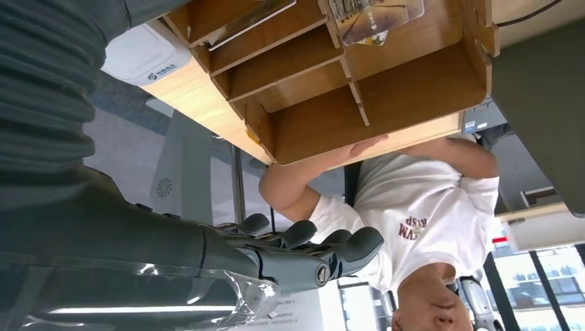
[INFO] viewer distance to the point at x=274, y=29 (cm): 22.5
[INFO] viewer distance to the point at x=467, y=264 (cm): 89.5
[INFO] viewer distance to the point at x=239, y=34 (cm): 23.0
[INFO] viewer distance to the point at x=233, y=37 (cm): 23.4
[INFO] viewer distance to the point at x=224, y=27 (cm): 21.9
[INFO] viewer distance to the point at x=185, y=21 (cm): 22.4
